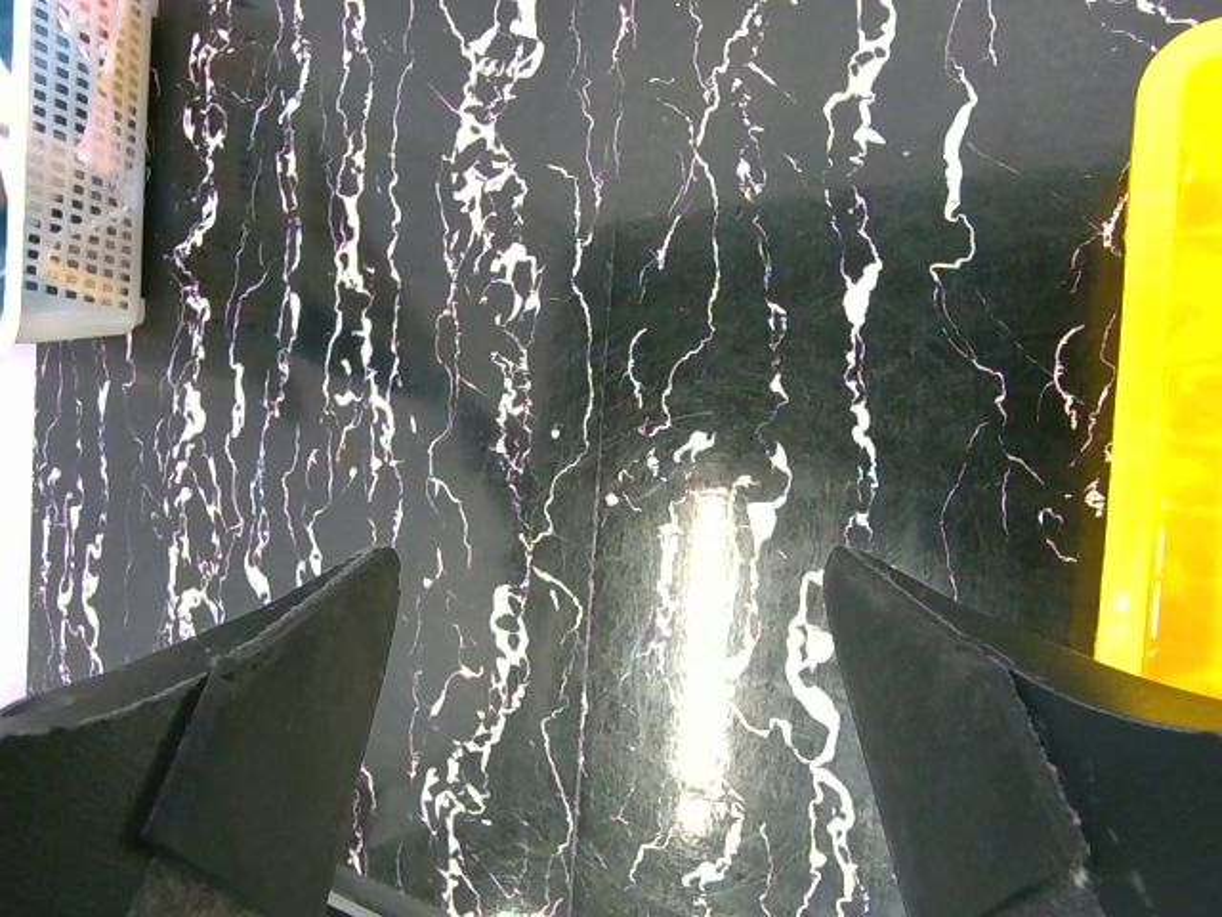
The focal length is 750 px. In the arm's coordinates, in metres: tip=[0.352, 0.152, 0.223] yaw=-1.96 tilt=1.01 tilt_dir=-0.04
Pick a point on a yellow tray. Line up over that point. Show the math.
Yellow tray: at (1173, 125)
Spot straight below the gripper: (843, 530)
Error right in the image ≈ 0.116 m
Error up in the image ≈ 0.125 m
Image right, in the arm's axes = (cos(yaw), sin(yaw)) = (cos(-1.96), sin(-1.96)) = (-0.379, -0.925)
Image up, in the arm's axes = (-sin(yaw), cos(yaw)) = (0.925, -0.379)
Move = error right · image right + error up · image up = 0.116 · (-0.379, -0.925) + 0.125 · (0.925, -0.379) = (0.072, -0.155) m
New position = tip + move = (0.352, 0.152) + (0.072, -0.155) = (0.424, -0.003) m
Distance to move = √(0.072² + (-0.155)²) = 0.171 m
Already lined up (within 0.02 m)? 0.171 ≥ 0.02, so no
